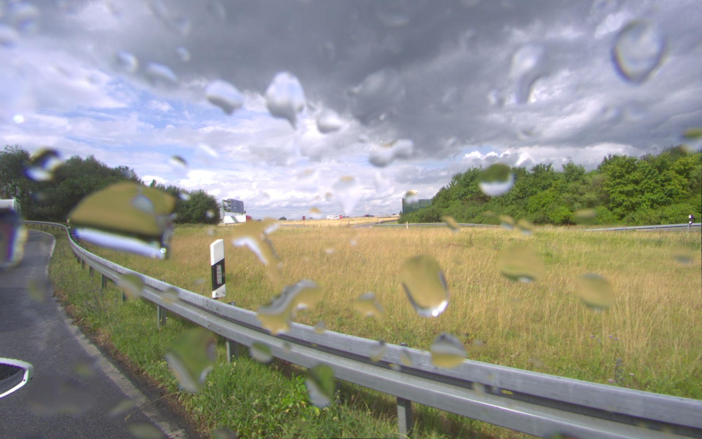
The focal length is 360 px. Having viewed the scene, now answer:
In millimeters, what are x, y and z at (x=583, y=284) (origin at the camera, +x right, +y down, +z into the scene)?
(7371, 1779, 11412)

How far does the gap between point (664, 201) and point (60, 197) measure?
268ft

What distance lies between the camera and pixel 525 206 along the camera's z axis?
55787mm

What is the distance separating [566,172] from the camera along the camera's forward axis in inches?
2033

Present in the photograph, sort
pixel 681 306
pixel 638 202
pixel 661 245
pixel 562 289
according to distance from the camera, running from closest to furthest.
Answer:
pixel 681 306 < pixel 562 289 < pixel 661 245 < pixel 638 202

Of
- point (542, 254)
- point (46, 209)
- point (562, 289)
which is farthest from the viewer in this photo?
point (46, 209)

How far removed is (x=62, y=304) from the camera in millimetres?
6526

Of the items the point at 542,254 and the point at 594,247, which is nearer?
the point at 542,254

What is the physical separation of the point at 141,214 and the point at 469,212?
56.2 meters

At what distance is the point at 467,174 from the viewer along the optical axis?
73.4 m

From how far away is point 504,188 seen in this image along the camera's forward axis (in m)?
59.4

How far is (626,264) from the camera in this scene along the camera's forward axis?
54.7ft

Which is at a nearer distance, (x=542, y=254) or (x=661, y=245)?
(x=542, y=254)

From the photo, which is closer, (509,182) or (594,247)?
(594,247)

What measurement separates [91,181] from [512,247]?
61.6 metres

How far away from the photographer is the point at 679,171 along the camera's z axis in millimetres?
42582

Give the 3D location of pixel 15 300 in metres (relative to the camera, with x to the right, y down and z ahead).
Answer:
(-6.48, 1.37, 6.92)

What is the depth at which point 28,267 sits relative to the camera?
11229mm

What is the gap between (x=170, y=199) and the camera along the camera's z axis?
2710 inches

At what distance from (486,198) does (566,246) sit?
41.1m

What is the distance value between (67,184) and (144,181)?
21.6 metres

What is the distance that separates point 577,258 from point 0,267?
78.7ft

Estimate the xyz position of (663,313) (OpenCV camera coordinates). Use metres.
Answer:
(6.06, 1.63, 6.97)
